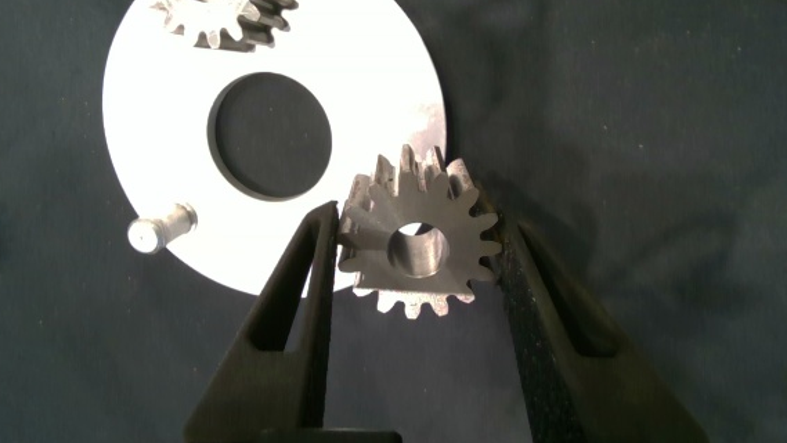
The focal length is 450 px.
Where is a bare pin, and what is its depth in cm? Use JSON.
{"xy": [156, 233], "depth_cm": 16.6}
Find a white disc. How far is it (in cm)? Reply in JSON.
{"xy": [378, 80], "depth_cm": 16.6}
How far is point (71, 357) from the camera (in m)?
0.230
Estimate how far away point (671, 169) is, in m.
0.173
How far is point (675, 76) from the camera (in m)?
0.162
